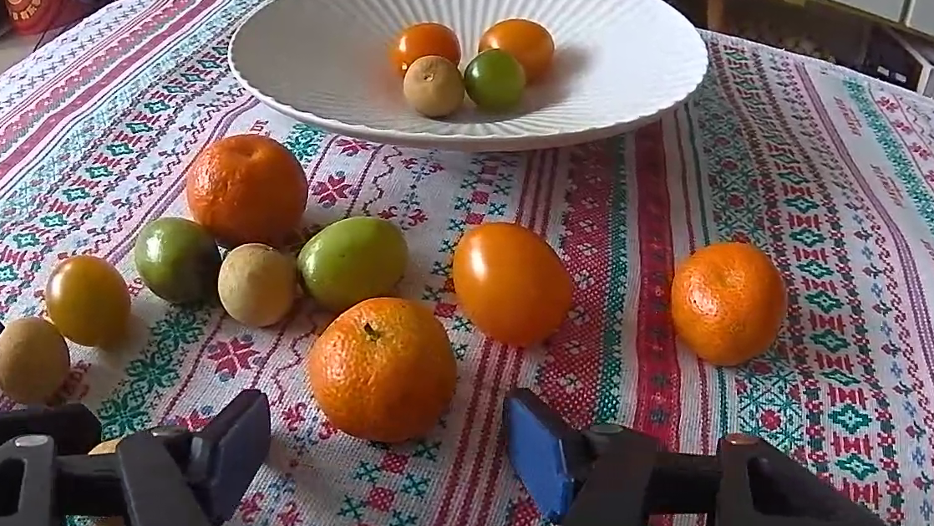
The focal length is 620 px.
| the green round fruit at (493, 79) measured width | 26 mm |
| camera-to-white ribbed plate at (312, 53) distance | 283 mm |
